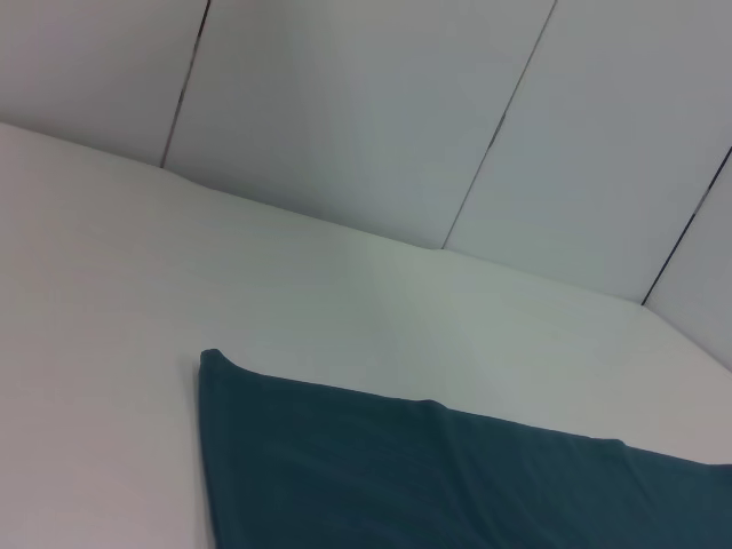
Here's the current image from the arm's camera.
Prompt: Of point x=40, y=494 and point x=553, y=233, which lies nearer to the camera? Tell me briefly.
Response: The nearer one is point x=40, y=494.

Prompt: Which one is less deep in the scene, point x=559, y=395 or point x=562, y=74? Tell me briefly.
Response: It looks like point x=559, y=395 is nearer.

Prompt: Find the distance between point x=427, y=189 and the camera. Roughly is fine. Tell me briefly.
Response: That's 93 cm.

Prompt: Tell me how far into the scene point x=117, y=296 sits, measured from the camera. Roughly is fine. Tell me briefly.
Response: Around 52 cm.

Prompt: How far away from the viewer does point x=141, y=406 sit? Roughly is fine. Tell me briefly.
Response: That's 41 cm.

